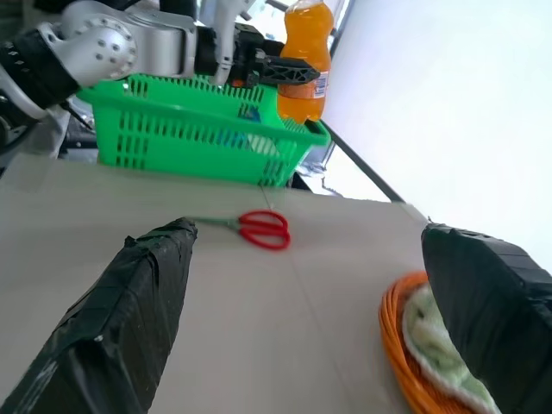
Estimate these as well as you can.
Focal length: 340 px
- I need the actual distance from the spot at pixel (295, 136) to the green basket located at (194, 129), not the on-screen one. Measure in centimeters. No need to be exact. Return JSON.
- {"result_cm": 16}
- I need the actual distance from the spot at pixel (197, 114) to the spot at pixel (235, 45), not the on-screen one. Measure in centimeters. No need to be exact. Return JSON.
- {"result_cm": 16}
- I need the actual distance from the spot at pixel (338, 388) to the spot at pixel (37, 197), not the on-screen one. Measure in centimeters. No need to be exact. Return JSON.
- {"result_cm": 41}
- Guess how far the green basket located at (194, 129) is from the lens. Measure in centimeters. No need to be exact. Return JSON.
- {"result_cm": 50}
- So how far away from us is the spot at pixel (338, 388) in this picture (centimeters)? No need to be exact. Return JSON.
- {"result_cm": 33}
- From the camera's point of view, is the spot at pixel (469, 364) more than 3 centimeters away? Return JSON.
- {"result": true}
